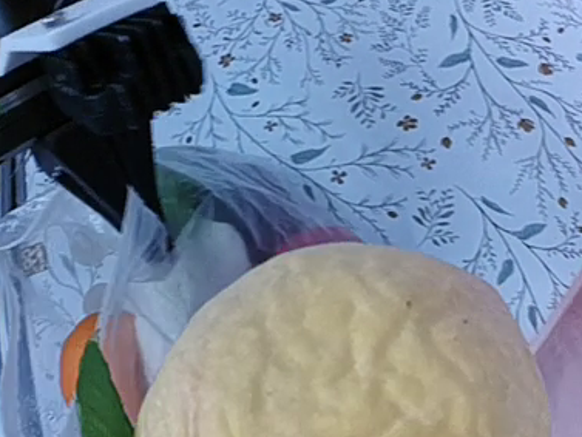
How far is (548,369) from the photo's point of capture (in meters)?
0.326

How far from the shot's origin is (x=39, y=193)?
19.80 inches

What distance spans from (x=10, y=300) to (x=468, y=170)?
0.433m

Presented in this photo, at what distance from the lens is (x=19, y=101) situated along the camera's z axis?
6.95 inches

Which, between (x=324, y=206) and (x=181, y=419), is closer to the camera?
(x=181, y=419)

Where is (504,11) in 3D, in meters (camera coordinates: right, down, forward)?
(0.220, -0.217, 0.488)

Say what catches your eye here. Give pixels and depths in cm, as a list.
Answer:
- green leaf [107,426]: 7.6 cm

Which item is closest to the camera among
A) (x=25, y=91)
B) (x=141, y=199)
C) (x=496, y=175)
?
(x=25, y=91)

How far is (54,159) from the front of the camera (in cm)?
19.0

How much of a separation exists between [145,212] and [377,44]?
1.186ft

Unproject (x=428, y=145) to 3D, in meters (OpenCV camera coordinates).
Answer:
(0.116, -0.061, 0.431)

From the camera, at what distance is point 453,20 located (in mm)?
495

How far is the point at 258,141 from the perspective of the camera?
0.471m

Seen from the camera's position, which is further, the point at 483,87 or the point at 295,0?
the point at 295,0

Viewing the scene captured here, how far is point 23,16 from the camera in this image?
0.184 meters

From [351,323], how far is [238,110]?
0.447 m

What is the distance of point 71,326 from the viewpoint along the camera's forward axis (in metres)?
0.424
